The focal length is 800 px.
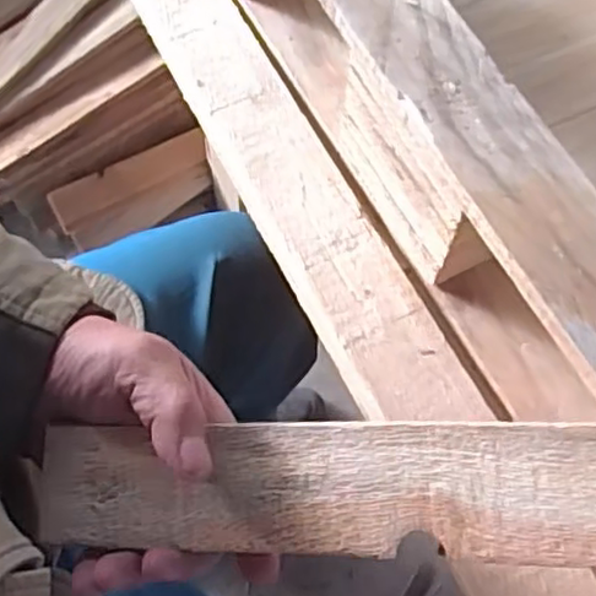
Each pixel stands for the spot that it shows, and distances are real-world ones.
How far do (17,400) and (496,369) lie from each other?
0.271 metres

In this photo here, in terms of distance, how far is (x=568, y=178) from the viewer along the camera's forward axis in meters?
0.404

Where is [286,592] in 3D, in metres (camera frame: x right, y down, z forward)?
(-0.016, 0.392, 1.052)

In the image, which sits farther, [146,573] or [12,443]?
[12,443]

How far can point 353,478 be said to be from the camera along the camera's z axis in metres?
0.349

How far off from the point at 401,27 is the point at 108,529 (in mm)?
305

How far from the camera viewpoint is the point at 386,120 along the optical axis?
1.468ft

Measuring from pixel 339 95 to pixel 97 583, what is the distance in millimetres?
353

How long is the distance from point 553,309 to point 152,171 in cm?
87.0

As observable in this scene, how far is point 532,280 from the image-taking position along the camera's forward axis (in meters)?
0.380

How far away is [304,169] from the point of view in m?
0.526

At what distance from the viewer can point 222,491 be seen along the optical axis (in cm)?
35.9

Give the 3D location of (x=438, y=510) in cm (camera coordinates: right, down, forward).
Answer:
(6.0, 9.1, 34.0)

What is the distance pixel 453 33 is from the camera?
1.440 ft

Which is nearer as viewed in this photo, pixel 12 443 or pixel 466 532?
pixel 466 532

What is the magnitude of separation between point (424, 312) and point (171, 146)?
2.460 feet

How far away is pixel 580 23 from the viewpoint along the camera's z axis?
0.610m

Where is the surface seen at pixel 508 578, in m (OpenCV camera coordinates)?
(0.111, 0.149, 0.421)

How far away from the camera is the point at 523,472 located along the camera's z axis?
33.6cm

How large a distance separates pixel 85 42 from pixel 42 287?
0.897 meters
